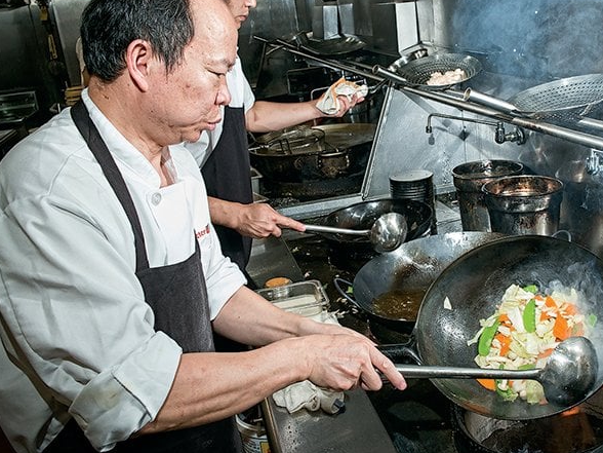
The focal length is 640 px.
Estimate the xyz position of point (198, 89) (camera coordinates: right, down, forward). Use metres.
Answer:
(-0.24, -0.33, 1.57)

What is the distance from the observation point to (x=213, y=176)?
342 cm

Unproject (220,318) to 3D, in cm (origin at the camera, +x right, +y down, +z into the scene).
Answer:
(-27, 32, 228)

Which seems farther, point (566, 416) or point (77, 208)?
point (566, 416)

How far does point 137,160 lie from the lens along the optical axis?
5.52ft

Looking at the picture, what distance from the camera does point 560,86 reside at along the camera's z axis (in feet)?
7.52

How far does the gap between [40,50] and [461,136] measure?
10110mm

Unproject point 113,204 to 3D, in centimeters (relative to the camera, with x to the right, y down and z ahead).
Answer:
(-43, -5, 157)

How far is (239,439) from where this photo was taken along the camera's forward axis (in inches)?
88.5

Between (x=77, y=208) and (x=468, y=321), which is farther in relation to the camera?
(x=468, y=321)

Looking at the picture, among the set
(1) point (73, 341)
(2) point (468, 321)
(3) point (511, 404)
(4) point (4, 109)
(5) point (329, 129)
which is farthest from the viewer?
(4) point (4, 109)

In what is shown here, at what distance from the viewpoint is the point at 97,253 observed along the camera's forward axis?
1.48 m

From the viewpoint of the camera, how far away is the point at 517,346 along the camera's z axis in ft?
6.46

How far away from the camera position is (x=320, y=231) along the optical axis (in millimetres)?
2949

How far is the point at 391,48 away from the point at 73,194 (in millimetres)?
4781

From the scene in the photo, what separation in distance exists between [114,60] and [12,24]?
11.5 m

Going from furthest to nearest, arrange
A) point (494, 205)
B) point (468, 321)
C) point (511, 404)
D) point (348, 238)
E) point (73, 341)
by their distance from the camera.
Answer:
point (348, 238) > point (494, 205) > point (468, 321) > point (511, 404) > point (73, 341)

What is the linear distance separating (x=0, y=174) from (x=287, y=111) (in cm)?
257

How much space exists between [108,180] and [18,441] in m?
0.79

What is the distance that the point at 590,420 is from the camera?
6.43 ft

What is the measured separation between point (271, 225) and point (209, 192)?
2.03ft

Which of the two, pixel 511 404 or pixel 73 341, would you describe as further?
pixel 511 404

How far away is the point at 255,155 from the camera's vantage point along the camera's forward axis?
4.44 m
